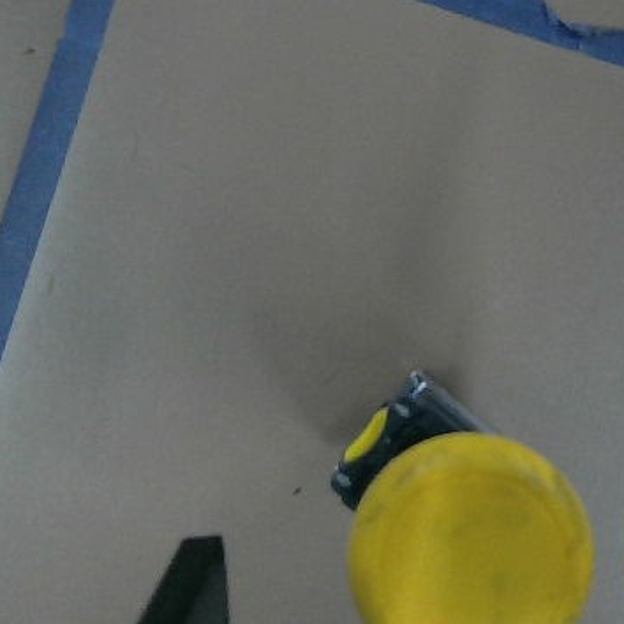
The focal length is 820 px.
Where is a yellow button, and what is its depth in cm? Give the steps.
Location: (471, 550)
Endpoints: (349, 557), (593, 557)
Size in the image = 593 - 349 = 244 px
Physical size ≈ 3.6 cm
Depth = focal length · physical size / size in the image = 820 · 3.6 / 244 = 12.1 cm
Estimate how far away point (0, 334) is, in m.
0.200
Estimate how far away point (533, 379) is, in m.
0.203
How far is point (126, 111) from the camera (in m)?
0.200
